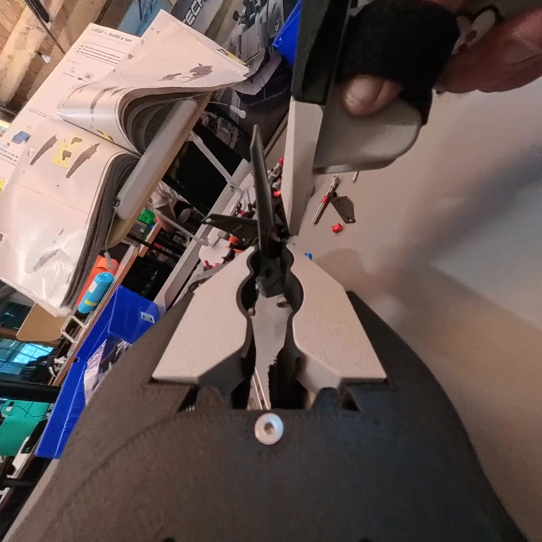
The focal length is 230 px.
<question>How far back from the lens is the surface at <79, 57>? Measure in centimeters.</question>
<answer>Roughly 41.2 centimeters from the viewpoint.</answer>
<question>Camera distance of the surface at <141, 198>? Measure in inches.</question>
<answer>About 13.2 inches.</answer>
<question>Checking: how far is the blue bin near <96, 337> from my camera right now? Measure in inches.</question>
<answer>Depth: 22.9 inches.</answer>
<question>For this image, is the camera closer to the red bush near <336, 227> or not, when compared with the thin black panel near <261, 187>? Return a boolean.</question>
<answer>false</answer>
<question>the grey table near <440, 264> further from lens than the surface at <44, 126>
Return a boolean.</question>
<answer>false</answer>
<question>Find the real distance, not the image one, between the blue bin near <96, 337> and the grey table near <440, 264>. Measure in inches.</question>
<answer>approx 28.6 inches</answer>
